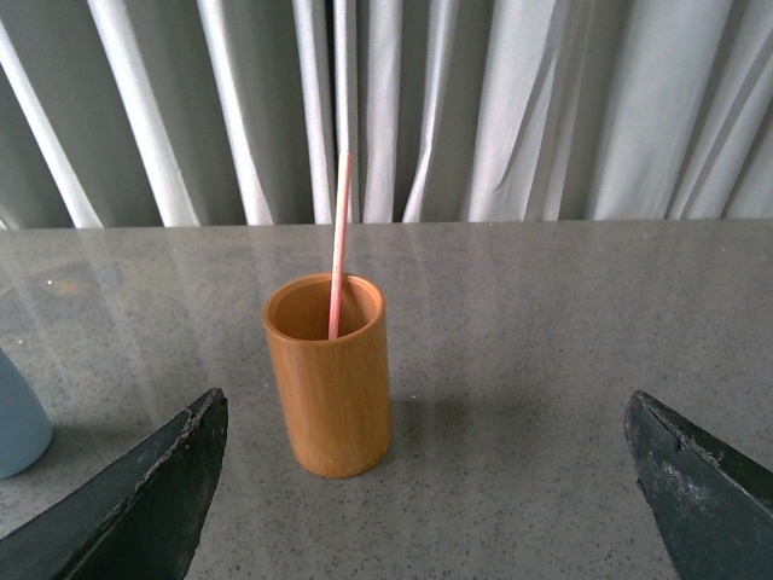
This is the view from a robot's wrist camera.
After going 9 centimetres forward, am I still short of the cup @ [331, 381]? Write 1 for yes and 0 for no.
1
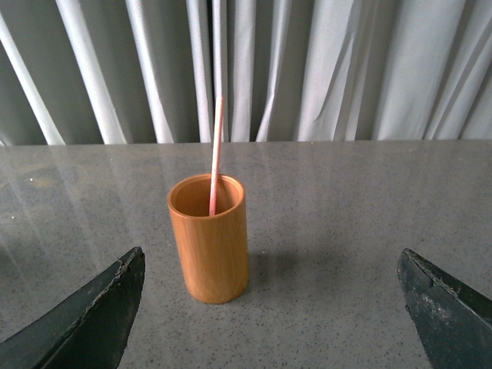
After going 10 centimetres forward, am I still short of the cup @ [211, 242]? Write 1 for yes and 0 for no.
1
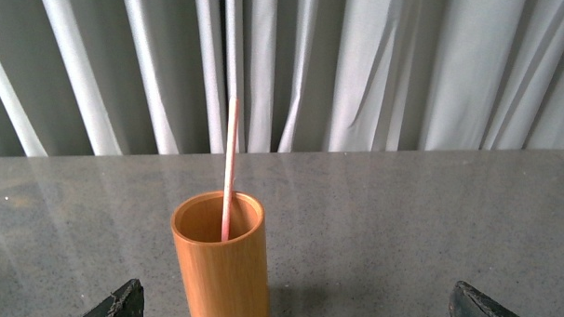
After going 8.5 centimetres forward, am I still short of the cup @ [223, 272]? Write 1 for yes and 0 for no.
1
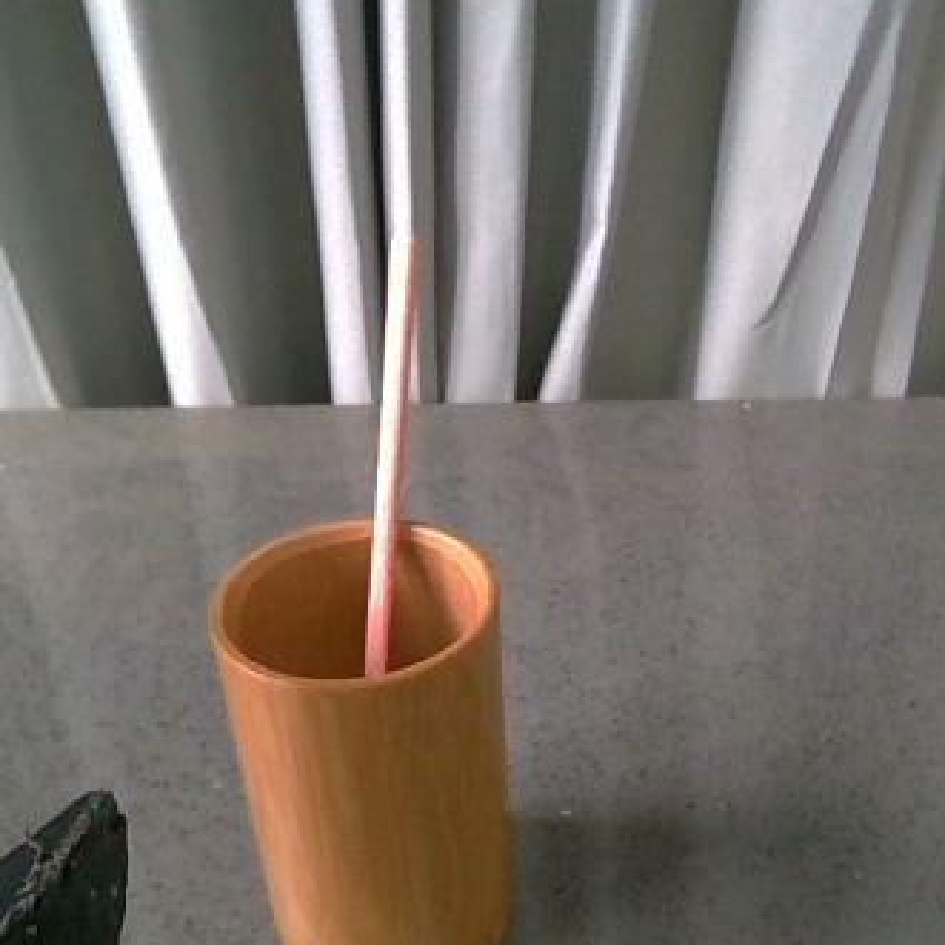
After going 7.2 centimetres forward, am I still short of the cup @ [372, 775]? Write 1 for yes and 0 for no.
1
